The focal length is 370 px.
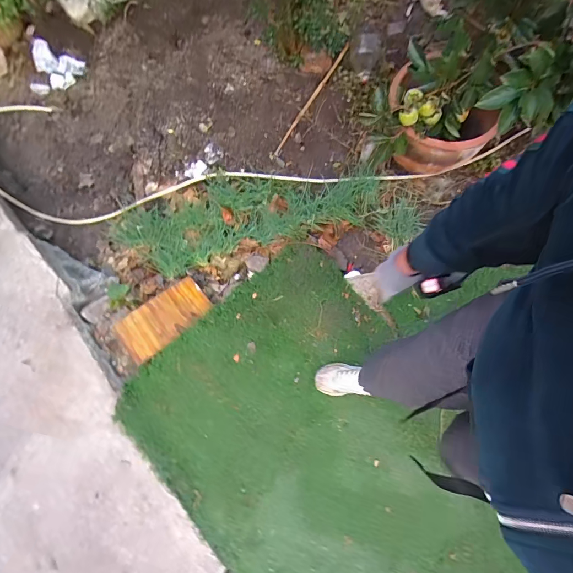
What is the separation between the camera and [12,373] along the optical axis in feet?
4.07

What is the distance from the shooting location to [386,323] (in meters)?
1.40

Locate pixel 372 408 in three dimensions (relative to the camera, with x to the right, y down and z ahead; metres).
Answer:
(0.299, 0.423, 1.271)

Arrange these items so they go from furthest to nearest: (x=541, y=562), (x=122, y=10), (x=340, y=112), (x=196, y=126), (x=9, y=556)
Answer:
1. (x=122, y=10)
2. (x=340, y=112)
3. (x=196, y=126)
4. (x=9, y=556)
5. (x=541, y=562)

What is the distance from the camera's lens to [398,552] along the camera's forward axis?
1146 millimetres

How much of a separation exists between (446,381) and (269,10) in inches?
59.30

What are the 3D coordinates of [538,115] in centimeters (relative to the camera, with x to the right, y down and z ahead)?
(74.3, -50.4, 108.1)

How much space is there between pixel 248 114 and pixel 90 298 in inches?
38.82

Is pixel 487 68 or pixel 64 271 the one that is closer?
pixel 487 68

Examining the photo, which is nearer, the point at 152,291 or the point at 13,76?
the point at 152,291

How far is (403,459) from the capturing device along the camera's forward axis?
1.23 m

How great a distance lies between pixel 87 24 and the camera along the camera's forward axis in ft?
5.92

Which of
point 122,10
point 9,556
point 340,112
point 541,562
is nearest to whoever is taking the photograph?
point 541,562

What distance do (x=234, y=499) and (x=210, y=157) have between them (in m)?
1.27

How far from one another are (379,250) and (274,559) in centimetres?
114.3

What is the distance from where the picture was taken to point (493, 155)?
5.461 feet

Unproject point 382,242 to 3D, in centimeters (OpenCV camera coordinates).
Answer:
(39.9, -18.3, 153.1)

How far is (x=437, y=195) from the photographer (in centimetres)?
164.4

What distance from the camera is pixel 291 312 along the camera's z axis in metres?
1.35

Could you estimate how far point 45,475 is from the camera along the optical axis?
3.869 feet

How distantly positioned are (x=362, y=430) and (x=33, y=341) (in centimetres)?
116.7

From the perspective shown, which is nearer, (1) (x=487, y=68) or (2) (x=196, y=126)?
(1) (x=487, y=68)

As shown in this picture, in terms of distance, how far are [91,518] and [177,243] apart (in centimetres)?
95.1
